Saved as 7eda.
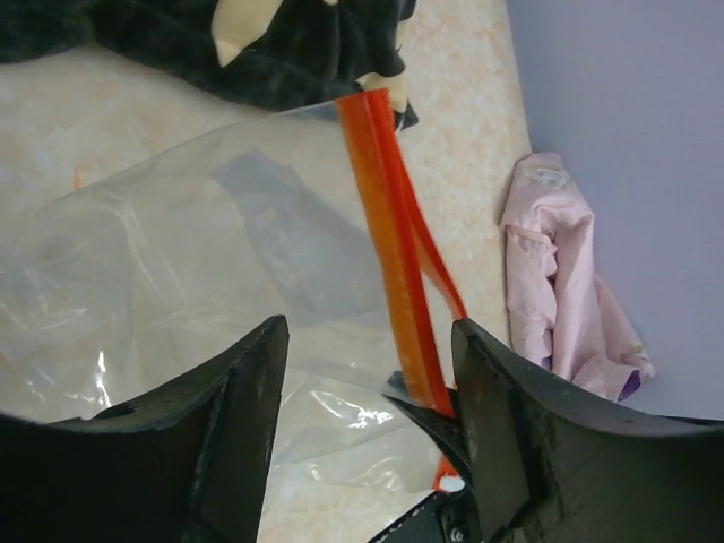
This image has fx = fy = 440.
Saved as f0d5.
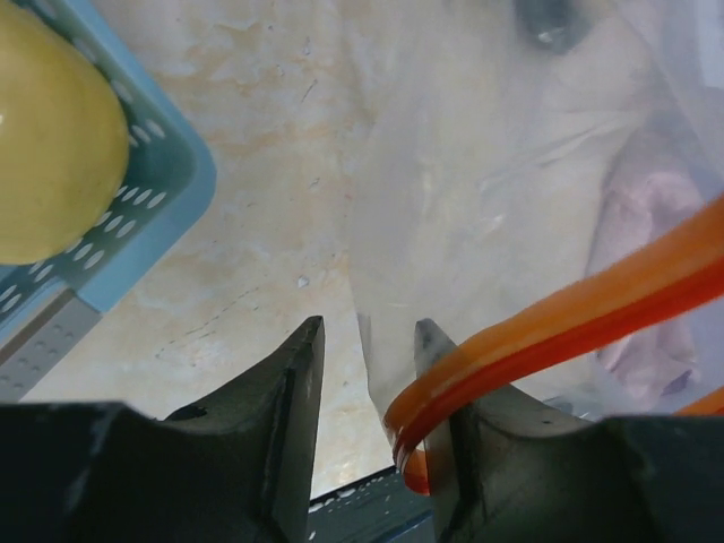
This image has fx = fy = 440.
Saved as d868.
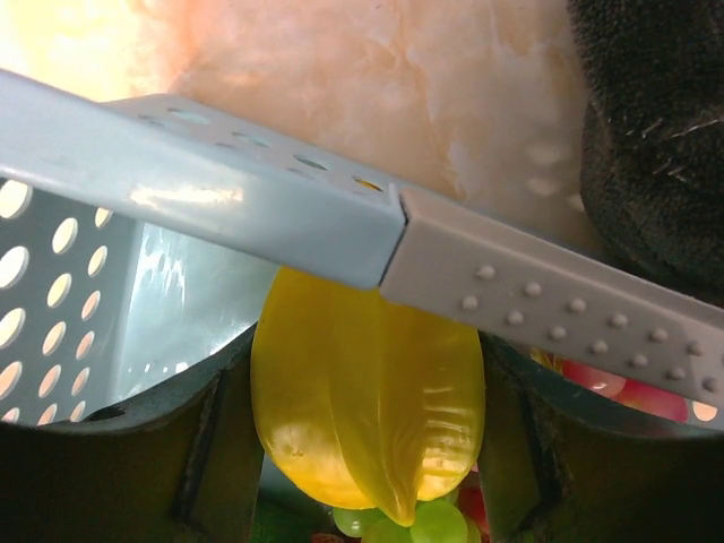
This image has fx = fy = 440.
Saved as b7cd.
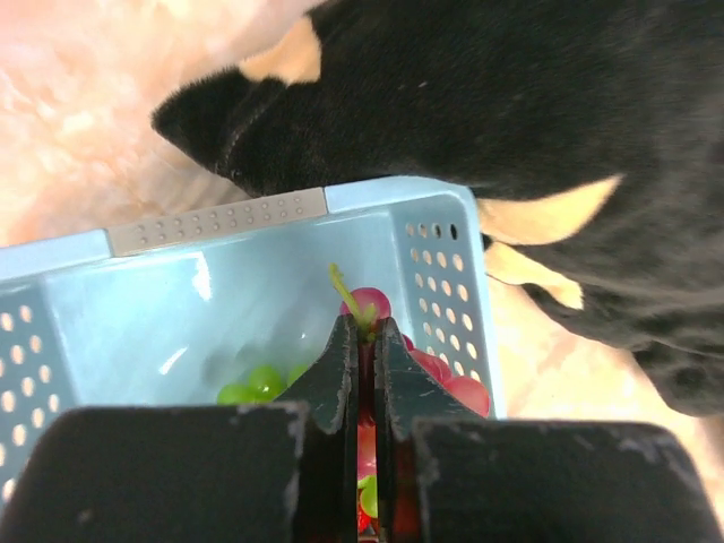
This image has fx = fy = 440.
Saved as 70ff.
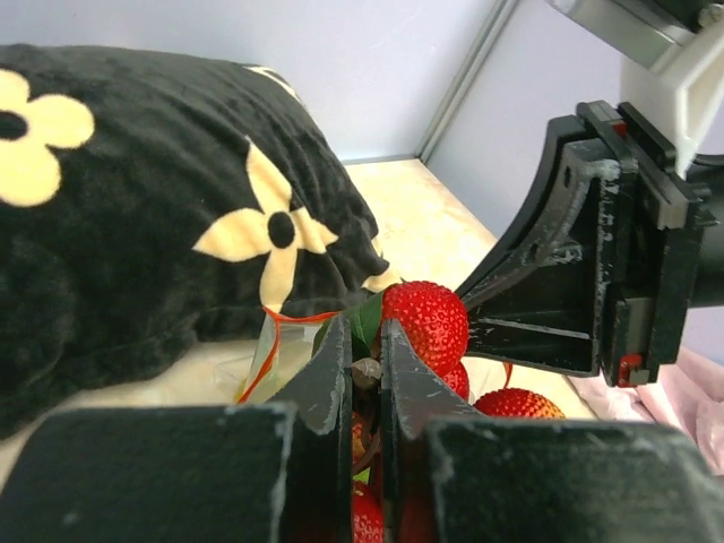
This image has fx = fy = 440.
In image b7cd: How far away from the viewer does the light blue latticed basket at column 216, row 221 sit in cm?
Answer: 16.4 centimeters.
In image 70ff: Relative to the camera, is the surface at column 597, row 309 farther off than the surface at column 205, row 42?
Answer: No.
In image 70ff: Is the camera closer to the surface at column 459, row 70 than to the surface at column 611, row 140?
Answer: No.
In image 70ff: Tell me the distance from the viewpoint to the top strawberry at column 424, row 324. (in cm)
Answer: 14.7 centimeters.
